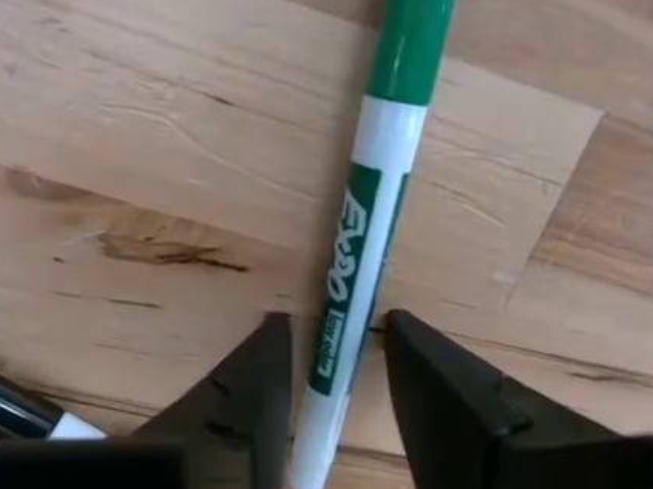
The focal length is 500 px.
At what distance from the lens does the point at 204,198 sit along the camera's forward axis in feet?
0.291

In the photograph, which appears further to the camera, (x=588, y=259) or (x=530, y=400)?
(x=588, y=259)

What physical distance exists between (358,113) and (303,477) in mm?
77

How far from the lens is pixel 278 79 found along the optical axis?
82 millimetres

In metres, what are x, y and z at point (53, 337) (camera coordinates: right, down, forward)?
(-0.055, 0.019, 0.097)

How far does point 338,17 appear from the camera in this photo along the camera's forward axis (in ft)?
0.260

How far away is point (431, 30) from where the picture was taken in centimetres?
7.5

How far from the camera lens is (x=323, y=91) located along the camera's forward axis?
8.3 centimetres

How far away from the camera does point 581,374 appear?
109 millimetres

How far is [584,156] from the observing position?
0.298ft

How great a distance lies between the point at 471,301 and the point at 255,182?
4.8 cm

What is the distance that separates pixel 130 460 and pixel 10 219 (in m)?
0.073

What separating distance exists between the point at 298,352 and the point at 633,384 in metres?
0.073

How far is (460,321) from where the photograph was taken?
0.102 m

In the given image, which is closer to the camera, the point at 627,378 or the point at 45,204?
the point at 45,204

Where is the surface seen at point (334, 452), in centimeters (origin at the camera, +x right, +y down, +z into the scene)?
(0.2, 4.5, 10.7)

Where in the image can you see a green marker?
[380,168]
